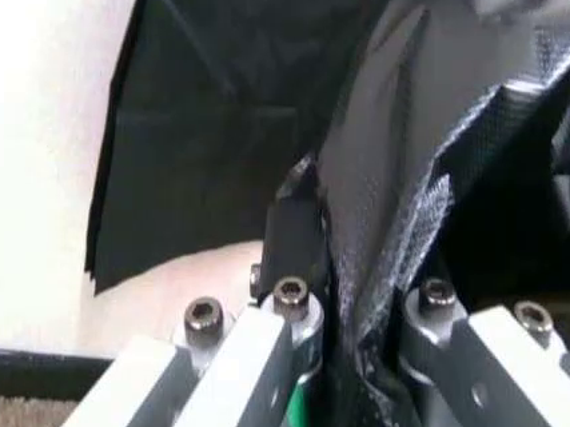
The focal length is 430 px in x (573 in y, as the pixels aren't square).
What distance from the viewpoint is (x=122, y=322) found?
450mm

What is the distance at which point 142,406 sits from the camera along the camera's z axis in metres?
0.071

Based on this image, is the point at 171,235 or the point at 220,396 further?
the point at 171,235

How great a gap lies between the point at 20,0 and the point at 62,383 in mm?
317

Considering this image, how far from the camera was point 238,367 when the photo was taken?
0.243 ft

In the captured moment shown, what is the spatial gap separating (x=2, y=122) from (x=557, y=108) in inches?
12.99

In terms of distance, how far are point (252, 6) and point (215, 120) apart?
0.066 m

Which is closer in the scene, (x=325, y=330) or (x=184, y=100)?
(x=325, y=330)

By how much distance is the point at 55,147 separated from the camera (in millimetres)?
324

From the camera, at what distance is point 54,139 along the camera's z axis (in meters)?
0.320

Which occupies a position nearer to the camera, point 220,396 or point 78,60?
point 220,396

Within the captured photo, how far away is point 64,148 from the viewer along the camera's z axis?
12.88 inches

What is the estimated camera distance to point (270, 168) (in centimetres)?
36.0

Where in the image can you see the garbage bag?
[503, 80]

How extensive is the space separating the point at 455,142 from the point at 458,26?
0.083 ft

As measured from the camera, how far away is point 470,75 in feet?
0.320

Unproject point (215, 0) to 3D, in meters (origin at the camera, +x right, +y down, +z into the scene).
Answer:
(-0.040, -0.093, 0.251)

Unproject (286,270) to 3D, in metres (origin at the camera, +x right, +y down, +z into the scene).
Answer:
(0.000, 0.010, 0.104)
